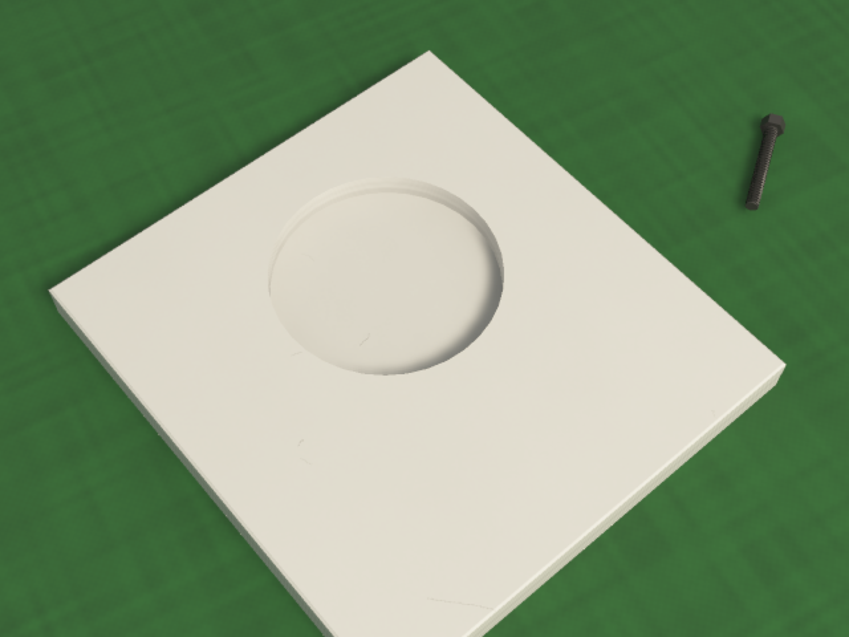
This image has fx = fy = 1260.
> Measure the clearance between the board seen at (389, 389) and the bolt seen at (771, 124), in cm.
2.7 cm.
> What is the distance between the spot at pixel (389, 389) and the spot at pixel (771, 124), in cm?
10.9 cm.
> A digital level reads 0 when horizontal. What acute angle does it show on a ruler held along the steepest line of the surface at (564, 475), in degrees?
0°.
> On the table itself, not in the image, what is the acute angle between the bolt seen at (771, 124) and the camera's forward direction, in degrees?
18°.
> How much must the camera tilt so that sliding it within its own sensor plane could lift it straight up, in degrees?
59°.
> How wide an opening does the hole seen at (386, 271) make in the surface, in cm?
4.8 cm.
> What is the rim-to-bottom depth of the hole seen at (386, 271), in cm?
0.6 cm.
